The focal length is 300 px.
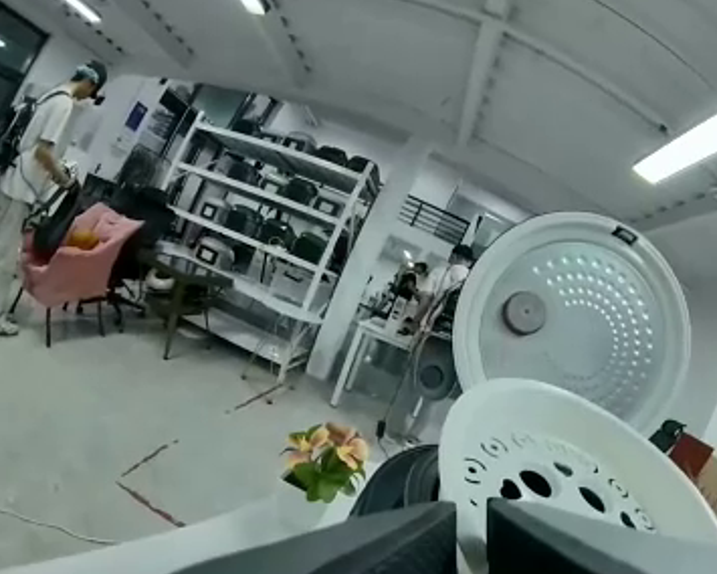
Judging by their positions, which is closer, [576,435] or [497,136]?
[576,435]

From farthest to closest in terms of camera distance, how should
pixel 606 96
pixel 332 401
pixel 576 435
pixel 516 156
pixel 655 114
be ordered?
pixel 516 156 > pixel 332 401 > pixel 606 96 > pixel 655 114 > pixel 576 435

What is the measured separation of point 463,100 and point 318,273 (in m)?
1.941

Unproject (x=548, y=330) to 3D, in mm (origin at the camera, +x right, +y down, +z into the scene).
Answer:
(184, 38, 259)

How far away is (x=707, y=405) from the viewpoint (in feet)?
4.840

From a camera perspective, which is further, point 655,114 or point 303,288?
point 303,288

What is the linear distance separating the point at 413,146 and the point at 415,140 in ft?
0.228

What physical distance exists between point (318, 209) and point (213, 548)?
9.005ft

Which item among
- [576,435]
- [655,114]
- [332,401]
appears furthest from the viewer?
[332,401]

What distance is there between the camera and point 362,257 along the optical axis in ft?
9.923

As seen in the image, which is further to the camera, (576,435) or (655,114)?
(655,114)

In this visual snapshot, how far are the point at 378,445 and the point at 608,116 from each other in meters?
2.891

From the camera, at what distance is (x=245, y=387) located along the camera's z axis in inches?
88.14

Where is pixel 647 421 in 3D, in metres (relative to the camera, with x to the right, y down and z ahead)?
(0.287, 0.129, 0.196)

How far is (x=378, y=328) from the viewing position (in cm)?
243.3

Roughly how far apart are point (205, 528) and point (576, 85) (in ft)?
8.655

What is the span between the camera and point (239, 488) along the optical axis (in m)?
1.228

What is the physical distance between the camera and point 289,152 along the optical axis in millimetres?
2802

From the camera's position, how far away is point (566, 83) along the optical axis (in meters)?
1.656

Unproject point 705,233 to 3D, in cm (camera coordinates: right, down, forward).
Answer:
(296.0, -70.9, 162.7)

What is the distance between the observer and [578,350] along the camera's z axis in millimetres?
245

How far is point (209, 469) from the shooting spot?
4.215 feet

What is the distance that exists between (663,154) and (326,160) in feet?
8.064
